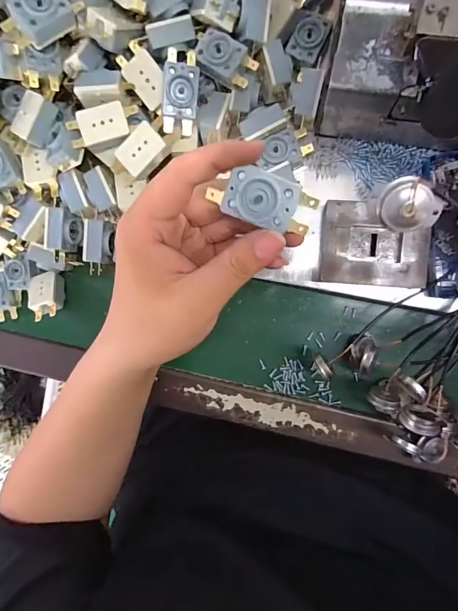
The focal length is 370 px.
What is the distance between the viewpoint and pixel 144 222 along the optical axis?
19.4 centimetres

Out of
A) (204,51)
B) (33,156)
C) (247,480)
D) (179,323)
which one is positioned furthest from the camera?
(247,480)

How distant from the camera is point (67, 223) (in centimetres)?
33.0

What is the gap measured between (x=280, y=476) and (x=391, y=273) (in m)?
0.22

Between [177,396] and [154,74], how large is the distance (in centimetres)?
28.1

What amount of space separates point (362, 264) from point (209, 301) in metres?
0.15

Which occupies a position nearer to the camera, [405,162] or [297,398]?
[405,162]

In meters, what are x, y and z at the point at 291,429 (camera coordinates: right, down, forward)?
(0.059, 0.116, 0.349)

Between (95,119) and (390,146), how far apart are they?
239mm

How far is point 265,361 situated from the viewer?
352 mm

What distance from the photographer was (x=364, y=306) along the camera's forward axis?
1.100ft

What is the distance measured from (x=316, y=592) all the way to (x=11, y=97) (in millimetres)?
463

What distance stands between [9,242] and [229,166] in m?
0.26

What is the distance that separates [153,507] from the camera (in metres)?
0.35

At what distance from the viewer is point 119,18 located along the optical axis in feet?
0.94

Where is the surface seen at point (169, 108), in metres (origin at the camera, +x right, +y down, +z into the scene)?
(-0.046, -0.154, 0.290)

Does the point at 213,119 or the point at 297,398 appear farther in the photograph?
the point at 297,398

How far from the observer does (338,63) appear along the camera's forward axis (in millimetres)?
237

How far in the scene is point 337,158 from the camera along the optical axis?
12.28 inches

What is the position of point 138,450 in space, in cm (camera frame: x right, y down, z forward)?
(-9.9, 16.0, 41.1)

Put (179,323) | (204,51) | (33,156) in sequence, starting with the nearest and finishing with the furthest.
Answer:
(179,323), (204,51), (33,156)

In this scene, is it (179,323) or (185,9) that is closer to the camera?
(179,323)

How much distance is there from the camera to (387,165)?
307 mm
